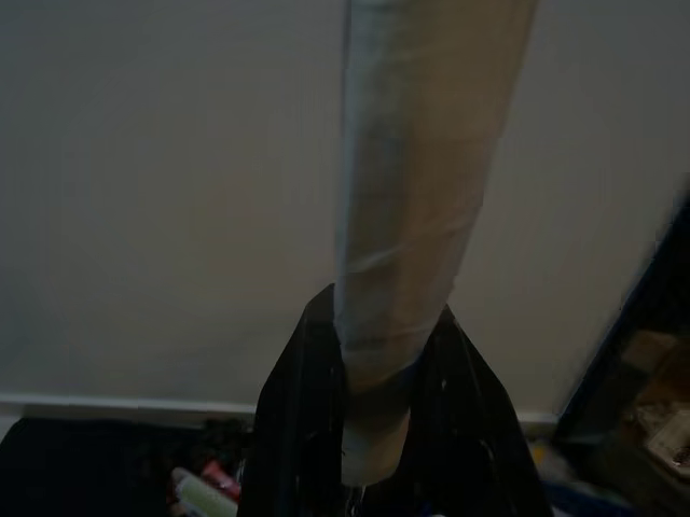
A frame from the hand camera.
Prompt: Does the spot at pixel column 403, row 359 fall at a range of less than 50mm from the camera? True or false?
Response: false

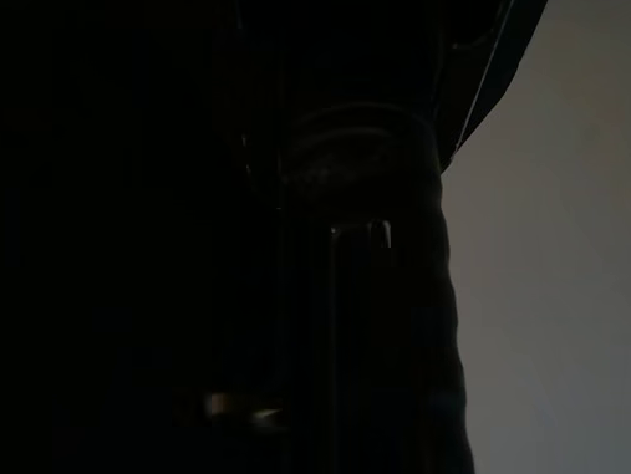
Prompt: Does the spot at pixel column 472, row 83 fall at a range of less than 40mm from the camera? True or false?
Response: false

